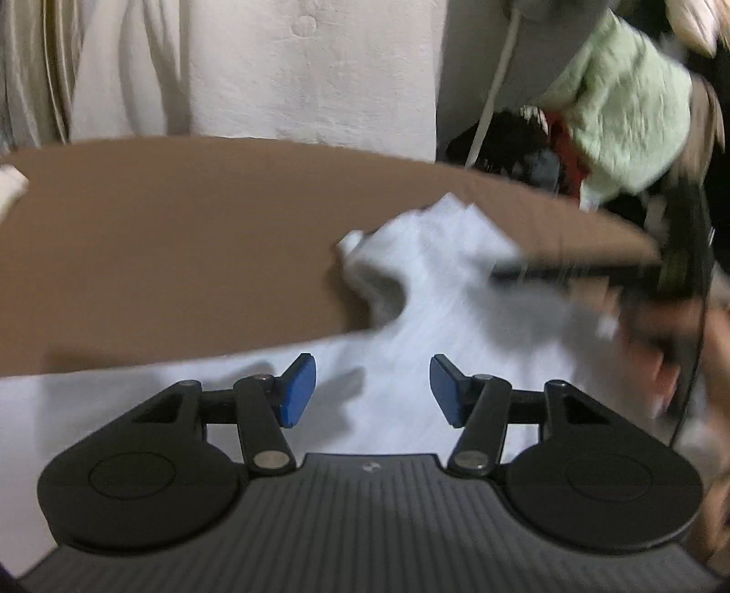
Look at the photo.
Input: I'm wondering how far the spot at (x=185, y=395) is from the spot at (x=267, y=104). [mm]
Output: 562 mm
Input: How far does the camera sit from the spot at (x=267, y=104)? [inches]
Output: 19.5 in
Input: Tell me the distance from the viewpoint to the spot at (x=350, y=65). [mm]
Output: 470 mm
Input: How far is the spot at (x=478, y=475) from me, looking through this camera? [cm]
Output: 6.0 cm
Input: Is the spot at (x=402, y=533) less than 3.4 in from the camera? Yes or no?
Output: yes
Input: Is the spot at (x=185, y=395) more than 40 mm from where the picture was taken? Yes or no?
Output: yes
